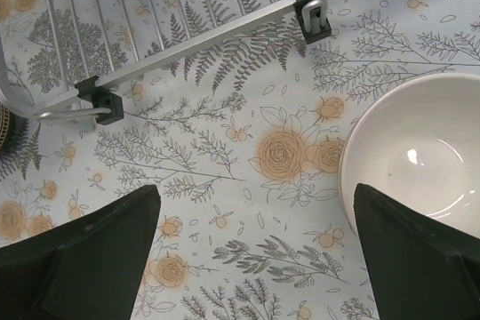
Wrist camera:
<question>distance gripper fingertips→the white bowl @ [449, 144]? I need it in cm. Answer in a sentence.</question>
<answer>Measured at the fingertips, my distance to the white bowl @ [449, 144] is 17.3 cm.</answer>
